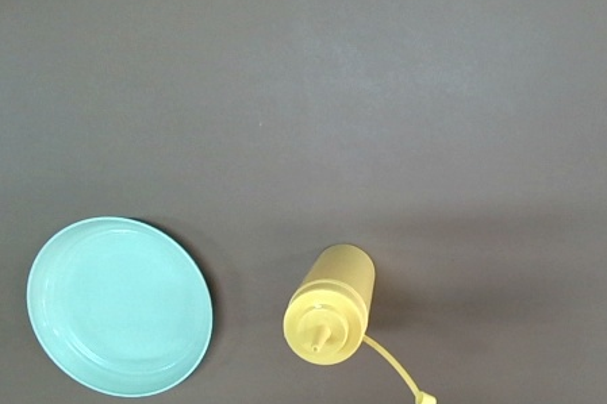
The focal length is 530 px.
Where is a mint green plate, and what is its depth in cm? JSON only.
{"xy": [118, 296], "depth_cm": 56.3}
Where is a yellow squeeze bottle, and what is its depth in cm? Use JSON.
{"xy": [326, 319], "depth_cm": 38.6}
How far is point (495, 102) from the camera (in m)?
0.510
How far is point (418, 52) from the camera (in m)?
0.502
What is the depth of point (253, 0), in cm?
49.8
